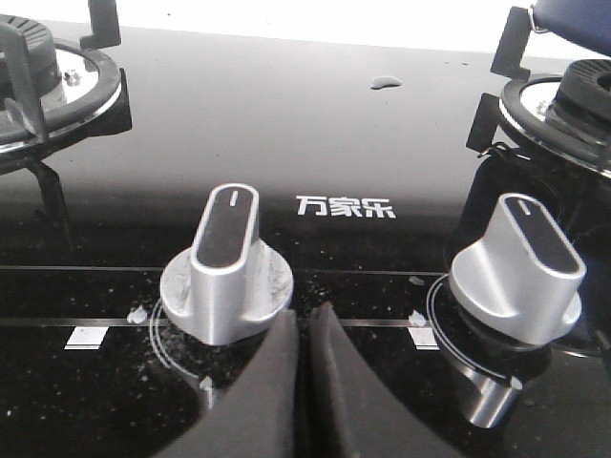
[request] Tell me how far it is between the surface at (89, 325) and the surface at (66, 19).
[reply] Roughly 44.0cm.
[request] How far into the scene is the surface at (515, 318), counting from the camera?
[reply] Roughly 15.3cm.
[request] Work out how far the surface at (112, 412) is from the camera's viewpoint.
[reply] Roughly 14.2cm.
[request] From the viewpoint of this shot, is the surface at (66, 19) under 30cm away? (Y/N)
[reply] N.
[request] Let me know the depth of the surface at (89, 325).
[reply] Roughly 16.8cm.
